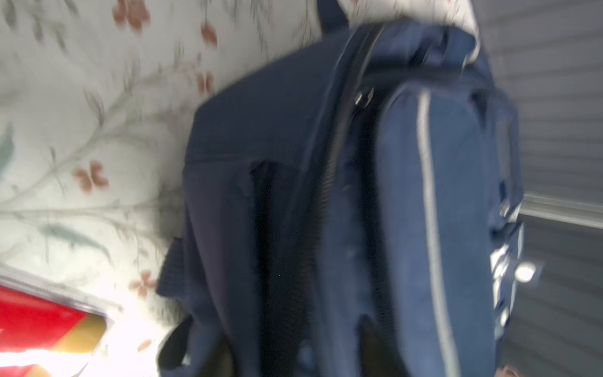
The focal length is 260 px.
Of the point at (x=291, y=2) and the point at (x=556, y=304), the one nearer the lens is the point at (x=291, y=2).
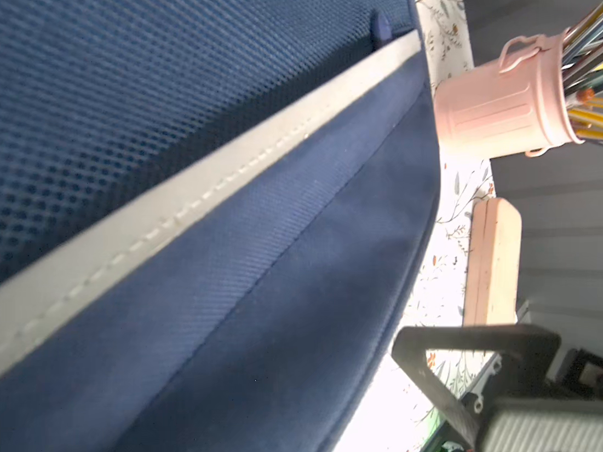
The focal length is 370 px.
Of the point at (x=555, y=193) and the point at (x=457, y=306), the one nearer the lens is the point at (x=457, y=306).
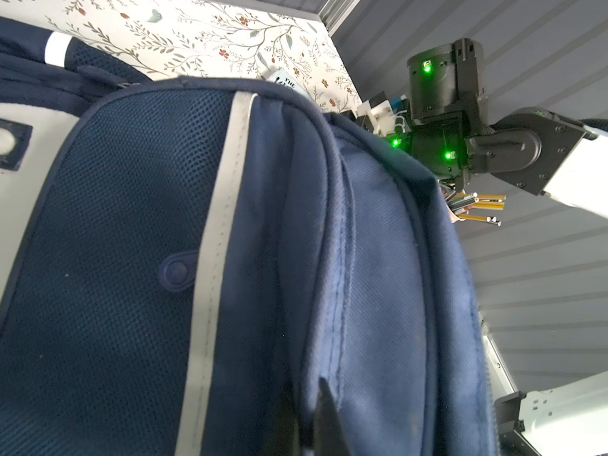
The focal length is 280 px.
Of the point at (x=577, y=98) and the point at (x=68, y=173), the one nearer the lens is the point at (x=68, y=173).
